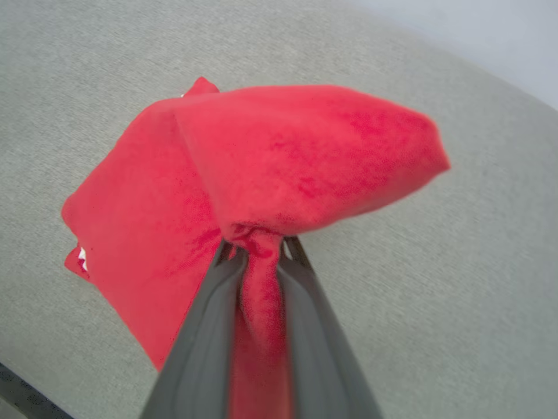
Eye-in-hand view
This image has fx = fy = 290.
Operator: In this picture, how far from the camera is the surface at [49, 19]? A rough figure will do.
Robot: 27 centimetres
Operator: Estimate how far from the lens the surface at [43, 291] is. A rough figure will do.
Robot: 22 centimetres
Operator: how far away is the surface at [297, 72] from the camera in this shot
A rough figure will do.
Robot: 29 centimetres
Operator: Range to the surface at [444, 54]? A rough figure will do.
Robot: 34 centimetres
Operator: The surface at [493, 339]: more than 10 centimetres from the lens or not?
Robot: yes
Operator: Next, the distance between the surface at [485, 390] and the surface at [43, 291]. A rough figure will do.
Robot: 37 centimetres
